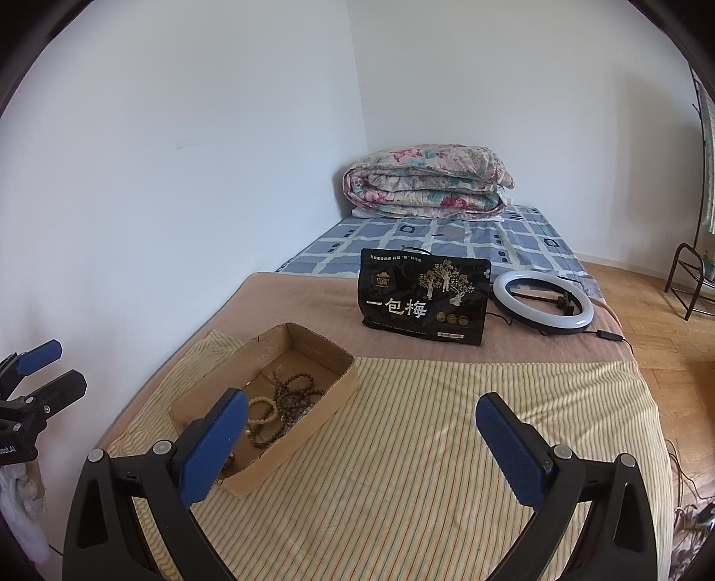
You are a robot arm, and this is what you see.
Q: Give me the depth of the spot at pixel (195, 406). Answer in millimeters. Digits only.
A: 359
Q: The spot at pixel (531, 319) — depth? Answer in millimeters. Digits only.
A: 448
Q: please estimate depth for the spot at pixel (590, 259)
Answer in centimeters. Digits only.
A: 130.4
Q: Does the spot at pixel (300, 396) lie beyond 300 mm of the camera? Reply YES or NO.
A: YES
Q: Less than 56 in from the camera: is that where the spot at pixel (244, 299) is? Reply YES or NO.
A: YES
